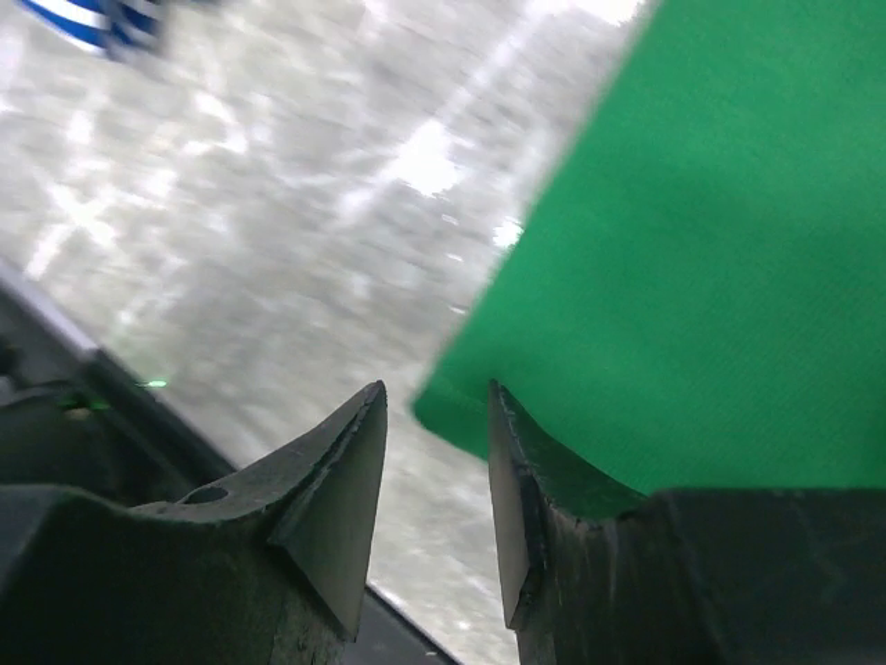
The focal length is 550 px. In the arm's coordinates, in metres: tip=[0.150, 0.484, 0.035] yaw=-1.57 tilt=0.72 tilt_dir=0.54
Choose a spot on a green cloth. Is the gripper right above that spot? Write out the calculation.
Green cloth: at (681, 315)
Where the gripper would land: (464, 373)
Offset right in the picture ≈ 0.059 m
Offset up in the picture ≈ 0.026 m
Picture right, in the arm's axes = (cos(yaw), sin(yaw)) = (cos(-1.57), sin(-1.57)) = (0.001, -1.000)
Picture up, in the arm's axes = (-sin(yaw), cos(yaw)) = (1.000, 0.001)
Move = offset right · picture right + offset up · picture up = 0.059 · (0.001, -1.000) + 0.026 · (1.000, 0.001) = (0.026, -0.059) m
New position = tip + move = (0.150, 0.484) + (0.026, -0.059) = (0.176, 0.425) m
Length of the move = √(0.026² + (-0.059)²) = 0.064 m
Lined up (within 0.02 m)? 0.064 ≥ 0.02, so no
